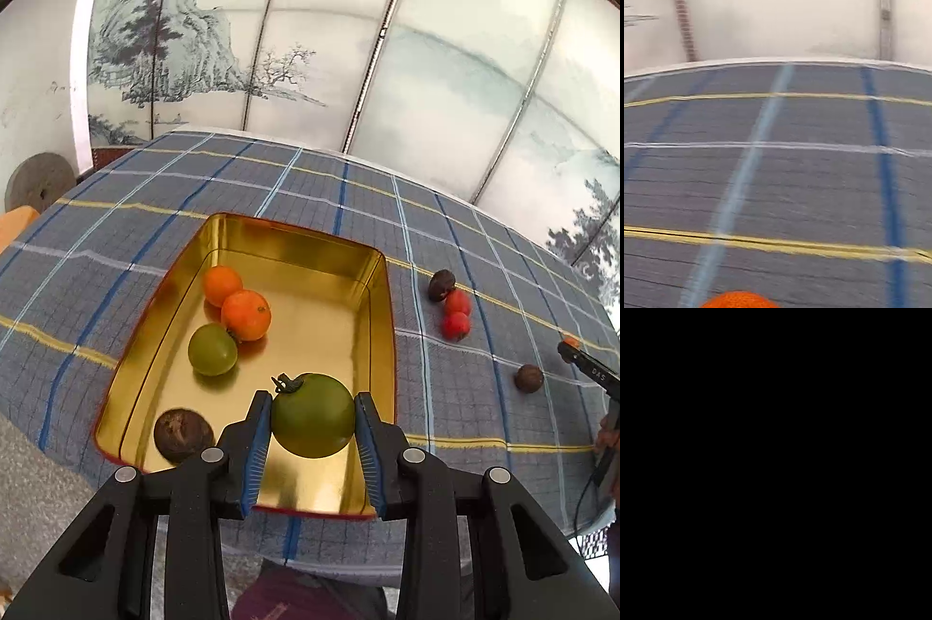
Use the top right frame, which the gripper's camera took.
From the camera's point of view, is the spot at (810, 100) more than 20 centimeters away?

yep

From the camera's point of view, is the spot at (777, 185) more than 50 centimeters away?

nope

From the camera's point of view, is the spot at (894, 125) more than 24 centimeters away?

yep

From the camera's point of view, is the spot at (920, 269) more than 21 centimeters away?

nope

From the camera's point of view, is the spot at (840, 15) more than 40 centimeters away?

yep

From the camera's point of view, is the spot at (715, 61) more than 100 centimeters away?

nope

